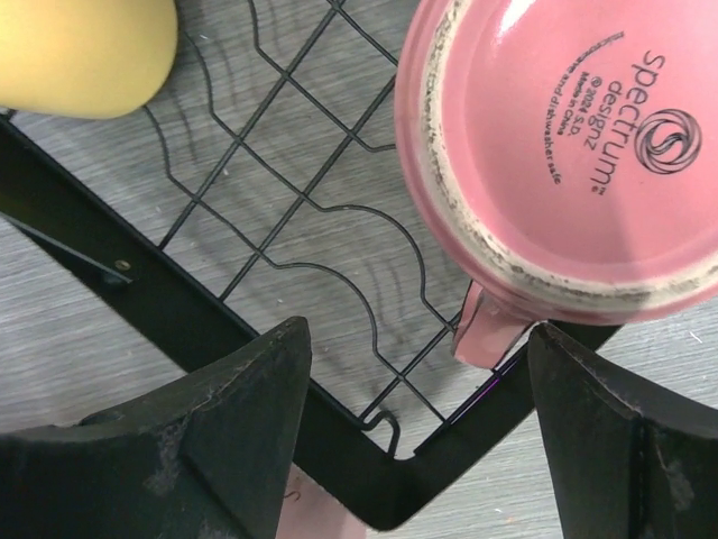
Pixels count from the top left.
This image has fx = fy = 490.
**Sliding the camera sideways to get the yellow cup at (58, 56) out of the shot quickest, which way should it move, right or left?**
Right

**If the yellow cup at (58, 56) were knocked directly away from the pink cup at (620, 128), would it slide toward the right or left edge of the picture?**
Left

**With +z pointing forward from the camera, does the yellow cup at (58, 56) have the lesser z coordinate compared with the pink cup at (620, 128)?**
No

**Moving straight at a fixed speed, which of the pink cup at (620, 128) or the yellow cup at (58, 56) would take the camera more seconds to touch?**
The yellow cup

